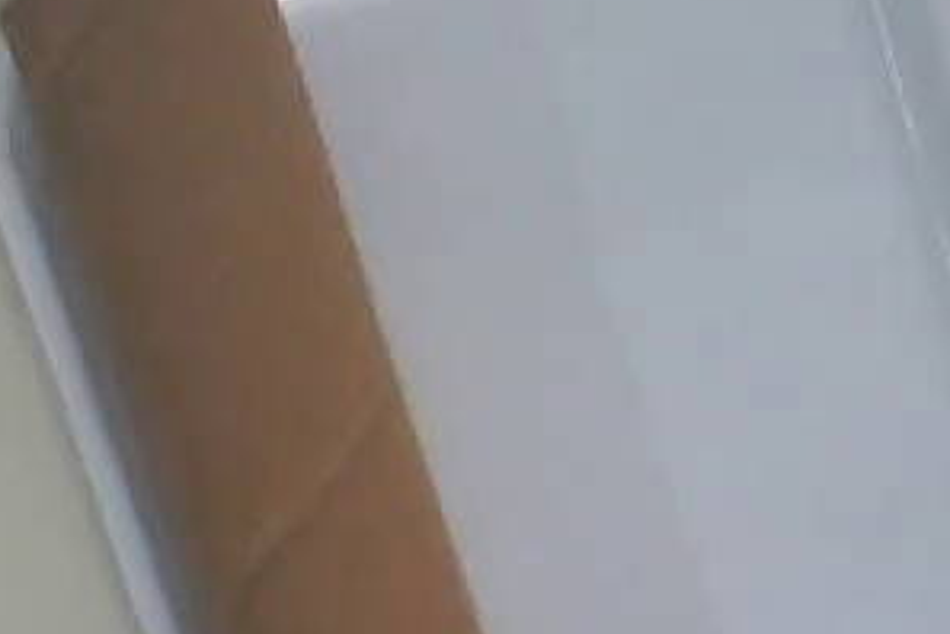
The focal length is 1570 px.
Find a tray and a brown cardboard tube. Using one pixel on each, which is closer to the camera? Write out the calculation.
Tray: pixel (660, 132), depth ~ 32.8 cm
Brown cardboard tube: pixel (257, 382), depth ~ 27.0 cm
Comparison: 27.0 < 32.8
Closer: brown cardboard tube
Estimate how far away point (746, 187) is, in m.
0.33
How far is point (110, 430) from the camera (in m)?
0.33
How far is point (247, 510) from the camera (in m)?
0.28
